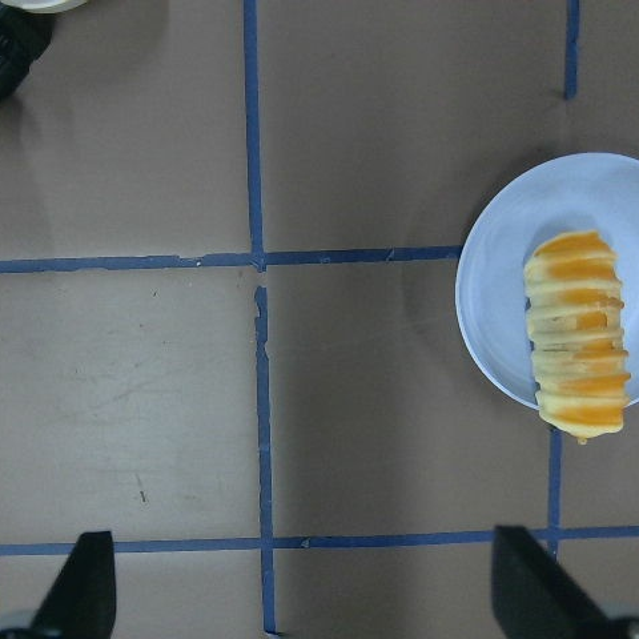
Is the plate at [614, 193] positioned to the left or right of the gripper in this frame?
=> right
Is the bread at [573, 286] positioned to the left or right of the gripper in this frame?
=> right
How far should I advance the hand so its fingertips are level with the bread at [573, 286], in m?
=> 0.29
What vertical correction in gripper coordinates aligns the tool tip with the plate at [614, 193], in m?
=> up: 0.12
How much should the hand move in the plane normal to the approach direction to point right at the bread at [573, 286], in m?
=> right: 0.22, up: 0.05
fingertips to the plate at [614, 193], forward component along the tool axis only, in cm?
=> 33
